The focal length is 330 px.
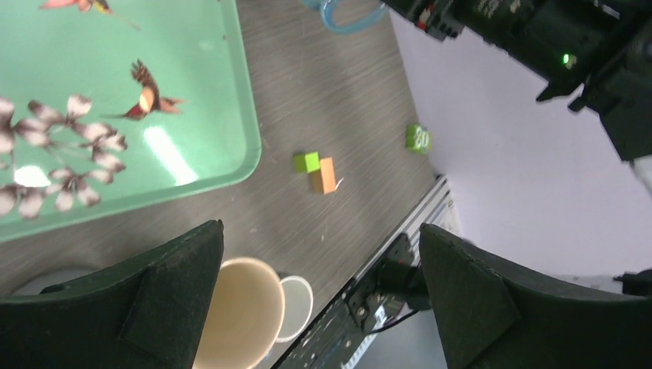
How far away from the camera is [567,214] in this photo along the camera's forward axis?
25.61 inches

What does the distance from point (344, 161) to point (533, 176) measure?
1.309ft

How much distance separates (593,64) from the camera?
0.776 feet

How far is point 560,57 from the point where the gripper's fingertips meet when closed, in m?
0.23

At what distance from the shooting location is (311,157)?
1.520ft

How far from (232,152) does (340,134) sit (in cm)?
19.9

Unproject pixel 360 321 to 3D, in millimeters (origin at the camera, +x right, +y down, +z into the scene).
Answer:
(60, 229, 562)

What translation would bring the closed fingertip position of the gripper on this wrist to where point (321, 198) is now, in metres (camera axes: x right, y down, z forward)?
(-0.005, 0.001, 0.359)

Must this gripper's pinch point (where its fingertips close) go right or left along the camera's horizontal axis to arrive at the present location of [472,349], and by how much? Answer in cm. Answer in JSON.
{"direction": "right", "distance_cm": 4.4}

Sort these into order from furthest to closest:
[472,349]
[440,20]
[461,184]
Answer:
1. [461,184]
2. [440,20]
3. [472,349]

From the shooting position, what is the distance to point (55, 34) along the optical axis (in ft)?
0.92

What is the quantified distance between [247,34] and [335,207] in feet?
0.91

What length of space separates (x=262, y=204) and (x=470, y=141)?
485 millimetres

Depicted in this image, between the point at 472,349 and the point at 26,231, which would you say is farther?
the point at 26,231

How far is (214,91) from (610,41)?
36.1 centimetres

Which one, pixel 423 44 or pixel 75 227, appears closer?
pixel 75 227

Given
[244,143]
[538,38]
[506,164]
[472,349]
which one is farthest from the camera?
[506,164]

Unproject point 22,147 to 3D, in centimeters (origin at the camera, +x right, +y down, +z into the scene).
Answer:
(-24.7, -3.2, 26.8)

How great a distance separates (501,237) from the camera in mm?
776

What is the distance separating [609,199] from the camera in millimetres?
589

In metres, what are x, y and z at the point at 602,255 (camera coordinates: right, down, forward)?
(0.544, 0.136, 0.646)

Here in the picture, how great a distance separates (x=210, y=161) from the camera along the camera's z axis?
14.98 inches

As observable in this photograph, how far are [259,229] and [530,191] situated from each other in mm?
563

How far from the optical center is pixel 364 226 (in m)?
0.58

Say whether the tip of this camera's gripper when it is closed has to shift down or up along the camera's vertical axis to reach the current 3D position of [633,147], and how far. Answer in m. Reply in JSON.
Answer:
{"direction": "up", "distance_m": 0.047}

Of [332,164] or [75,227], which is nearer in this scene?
[75,227]

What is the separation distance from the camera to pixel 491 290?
83 mm
